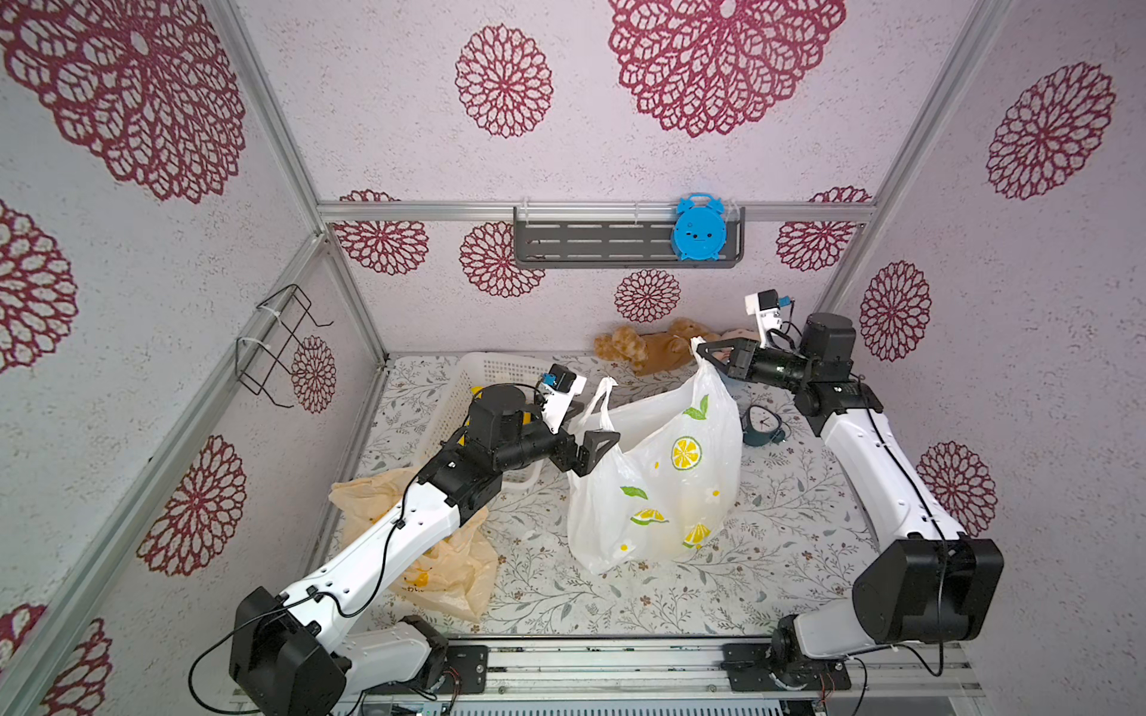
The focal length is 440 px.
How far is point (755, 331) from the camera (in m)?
1.201
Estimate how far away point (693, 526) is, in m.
0.833
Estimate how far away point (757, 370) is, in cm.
68.6
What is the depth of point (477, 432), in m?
0.551
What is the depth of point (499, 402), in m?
0.550
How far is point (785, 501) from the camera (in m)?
0.962
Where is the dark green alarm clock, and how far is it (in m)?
(766, 426), 1.038 m
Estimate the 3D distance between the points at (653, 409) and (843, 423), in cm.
31.7
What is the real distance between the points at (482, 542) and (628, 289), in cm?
69.7
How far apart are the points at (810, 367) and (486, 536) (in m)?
0.669
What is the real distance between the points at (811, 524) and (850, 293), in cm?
57.2
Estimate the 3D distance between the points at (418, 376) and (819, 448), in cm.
102.3
